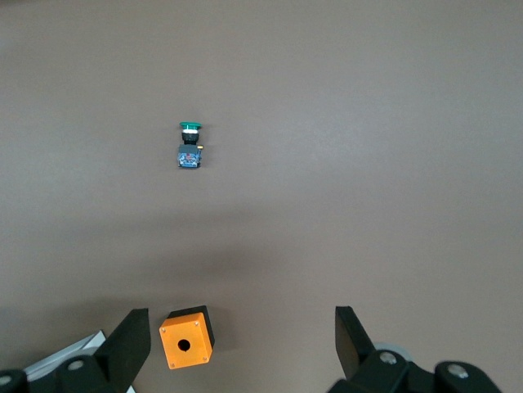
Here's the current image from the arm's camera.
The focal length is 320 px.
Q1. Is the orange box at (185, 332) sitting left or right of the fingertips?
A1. left

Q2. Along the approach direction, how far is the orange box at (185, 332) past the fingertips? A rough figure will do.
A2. 36 centimeters

